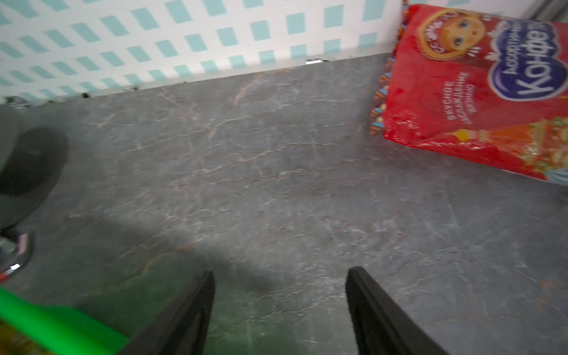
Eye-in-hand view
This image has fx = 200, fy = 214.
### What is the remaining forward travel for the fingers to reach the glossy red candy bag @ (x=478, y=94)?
7.3 inches

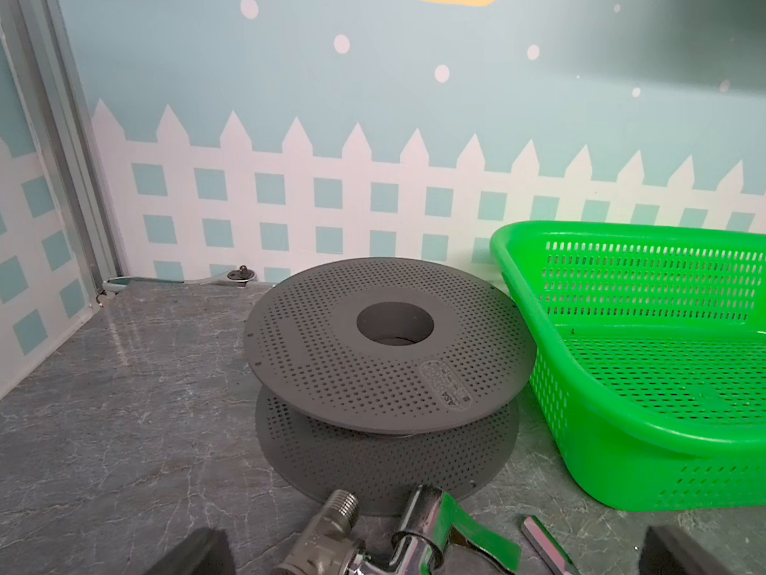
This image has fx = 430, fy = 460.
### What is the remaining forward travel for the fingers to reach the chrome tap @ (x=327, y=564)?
2.8 inches

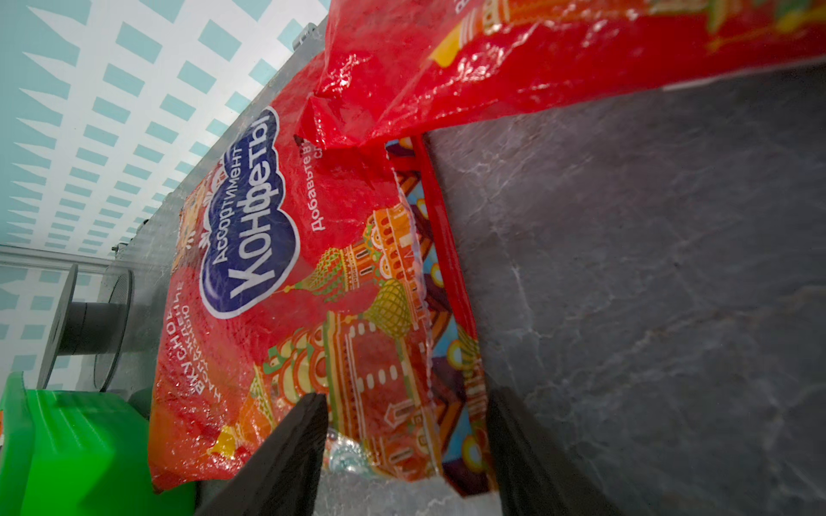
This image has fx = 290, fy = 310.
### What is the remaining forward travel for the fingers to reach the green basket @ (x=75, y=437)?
2.1 inches

